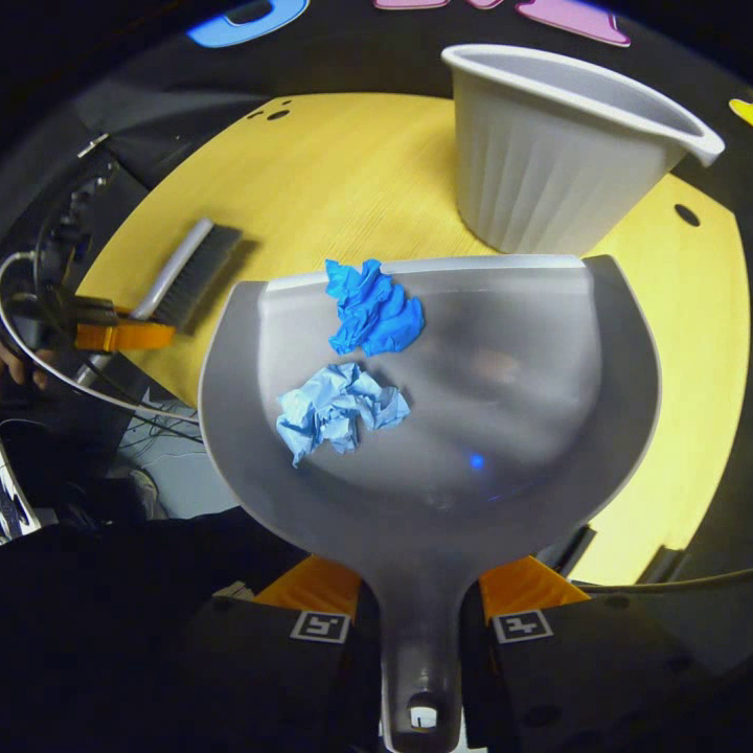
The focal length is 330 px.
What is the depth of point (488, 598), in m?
0.08
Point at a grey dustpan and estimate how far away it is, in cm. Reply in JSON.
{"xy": [507, 429], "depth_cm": 14.3}
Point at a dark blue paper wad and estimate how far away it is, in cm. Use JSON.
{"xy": [374, 309], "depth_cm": 15.1}
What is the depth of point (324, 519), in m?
0.12
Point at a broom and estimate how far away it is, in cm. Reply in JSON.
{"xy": [190, 269], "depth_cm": 17.5}
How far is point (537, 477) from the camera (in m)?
0.13
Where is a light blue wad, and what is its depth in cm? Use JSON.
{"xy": [335, 406], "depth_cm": 14.9}
